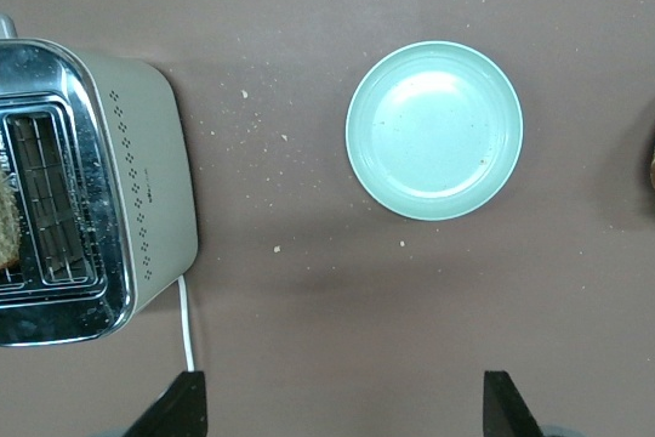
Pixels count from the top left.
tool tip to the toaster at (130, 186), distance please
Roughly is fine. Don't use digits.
Thirty-one centimetres.

